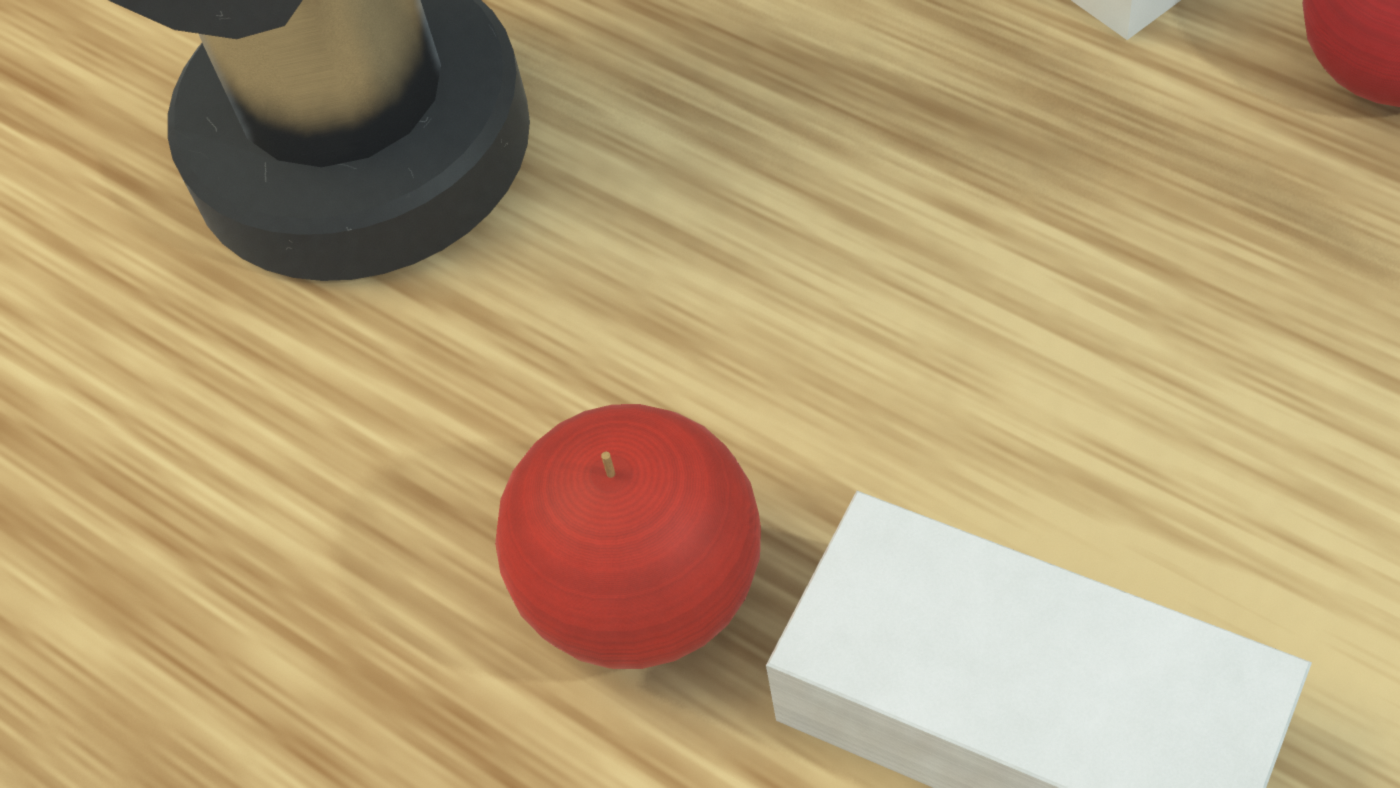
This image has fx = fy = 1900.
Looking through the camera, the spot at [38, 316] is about 0.686 m away.
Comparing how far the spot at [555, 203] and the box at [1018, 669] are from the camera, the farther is the spot at [555, 203].
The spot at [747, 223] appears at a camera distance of 0.675 m.
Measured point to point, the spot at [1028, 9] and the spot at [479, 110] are 0.212 m apart.
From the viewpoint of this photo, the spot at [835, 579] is 0.549 m away.
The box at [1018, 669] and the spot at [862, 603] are 0.048 m apart.
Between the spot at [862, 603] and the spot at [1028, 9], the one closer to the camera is the spot at [862, 603].
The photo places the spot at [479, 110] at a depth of 0.671 m.
